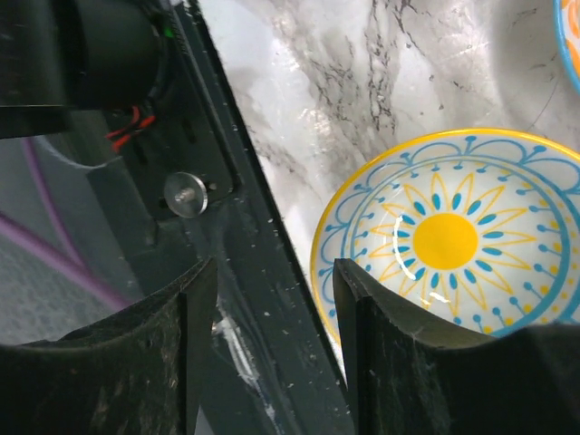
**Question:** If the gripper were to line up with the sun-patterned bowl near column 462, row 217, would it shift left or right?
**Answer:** right

